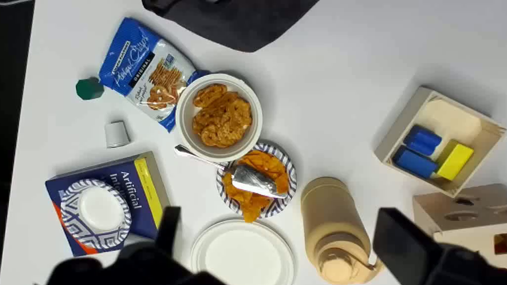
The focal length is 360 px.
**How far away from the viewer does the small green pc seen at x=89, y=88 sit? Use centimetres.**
The depth is 67.8cm.

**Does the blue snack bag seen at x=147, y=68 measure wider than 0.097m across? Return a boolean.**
True

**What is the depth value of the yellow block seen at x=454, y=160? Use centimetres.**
That's 60.6cm.

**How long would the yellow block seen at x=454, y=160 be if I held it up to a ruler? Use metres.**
Best guess, 0.060m.

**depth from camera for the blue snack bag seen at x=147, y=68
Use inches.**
That's 26.0in.

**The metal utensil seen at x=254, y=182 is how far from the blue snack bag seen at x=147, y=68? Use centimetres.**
roughly 28.9cm

